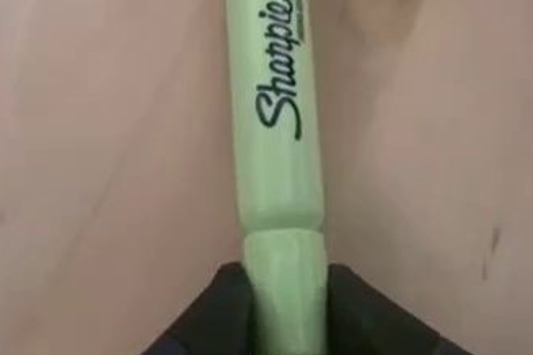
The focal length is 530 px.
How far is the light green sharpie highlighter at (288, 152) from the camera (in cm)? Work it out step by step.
Actual size ≈ 1.7 cm
Edges: (233, 156), (319, 151)
Size in pixels = √((319 - 233)² + (156 - 151)²) = 86 px
Distance = focal length · actual size / size in pixels = 530 · 1.7 / 86 = 10.5 cm
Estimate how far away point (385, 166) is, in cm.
11.3
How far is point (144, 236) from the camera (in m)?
0.116
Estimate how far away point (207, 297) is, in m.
0.089
